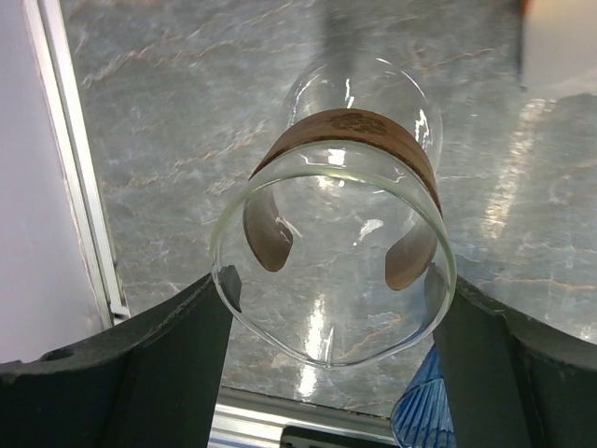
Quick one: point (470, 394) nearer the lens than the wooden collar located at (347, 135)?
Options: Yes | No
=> Yes
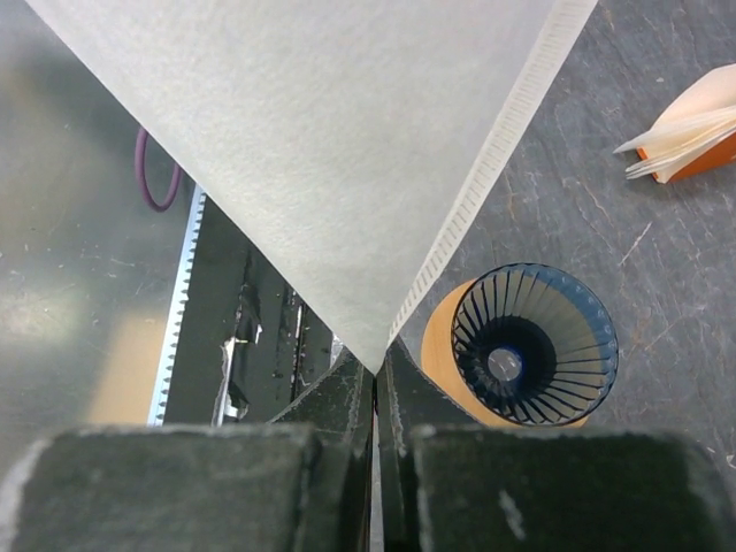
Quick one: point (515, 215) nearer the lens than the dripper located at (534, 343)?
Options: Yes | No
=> No
